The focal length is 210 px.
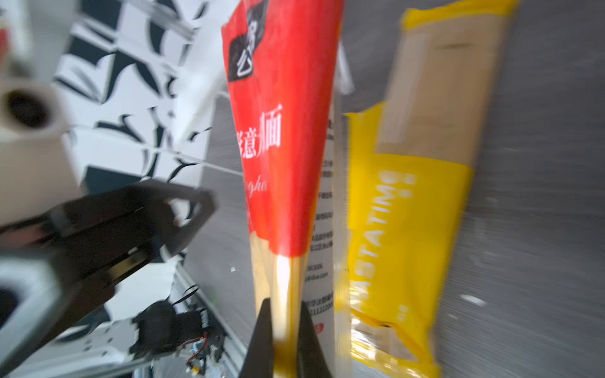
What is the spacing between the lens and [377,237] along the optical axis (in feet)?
0.645

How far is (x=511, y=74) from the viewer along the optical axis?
0.609ft

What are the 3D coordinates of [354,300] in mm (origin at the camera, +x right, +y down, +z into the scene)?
(62, 97, 199)

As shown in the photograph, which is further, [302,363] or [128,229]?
[128,229]

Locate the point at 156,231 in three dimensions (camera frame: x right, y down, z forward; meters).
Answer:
(-0.114, 0.032, 0.182)

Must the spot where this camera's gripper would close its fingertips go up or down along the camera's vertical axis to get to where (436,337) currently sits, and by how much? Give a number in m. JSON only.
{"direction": "down", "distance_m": 0.075}

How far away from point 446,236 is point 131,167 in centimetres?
79.5

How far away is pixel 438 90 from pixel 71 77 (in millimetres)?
824

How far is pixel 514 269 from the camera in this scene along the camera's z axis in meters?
0.165

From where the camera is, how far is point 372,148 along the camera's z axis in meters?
0.245

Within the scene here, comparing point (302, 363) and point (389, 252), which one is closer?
point (302, 363)

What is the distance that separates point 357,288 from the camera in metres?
0.199

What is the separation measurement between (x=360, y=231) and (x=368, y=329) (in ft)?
0.298

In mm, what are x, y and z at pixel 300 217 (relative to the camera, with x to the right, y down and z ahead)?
(3, 7, 64)

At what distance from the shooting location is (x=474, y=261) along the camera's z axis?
0.600 ft

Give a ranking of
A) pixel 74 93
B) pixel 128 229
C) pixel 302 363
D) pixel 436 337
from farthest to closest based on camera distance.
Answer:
pixel 74 93 → pixel 436 337 → pixel 128 229 → pixel 302 363

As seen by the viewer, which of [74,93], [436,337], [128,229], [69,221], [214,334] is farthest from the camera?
[74,93]

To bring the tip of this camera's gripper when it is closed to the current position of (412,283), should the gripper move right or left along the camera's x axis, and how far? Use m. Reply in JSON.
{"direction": "right", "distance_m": 0.105}

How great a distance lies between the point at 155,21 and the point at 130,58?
0.144 meters

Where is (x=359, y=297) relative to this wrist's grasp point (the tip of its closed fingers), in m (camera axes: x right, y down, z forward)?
(0.066, 0.042, 0.102)

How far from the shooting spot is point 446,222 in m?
0.176

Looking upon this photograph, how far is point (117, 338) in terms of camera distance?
1.282 feet

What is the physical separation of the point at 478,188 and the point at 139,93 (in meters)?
0.838

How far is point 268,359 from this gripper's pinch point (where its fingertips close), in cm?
3.1

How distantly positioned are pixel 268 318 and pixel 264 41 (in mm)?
93

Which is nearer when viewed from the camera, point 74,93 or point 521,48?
point 521,48

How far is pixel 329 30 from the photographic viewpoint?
0.060 meters
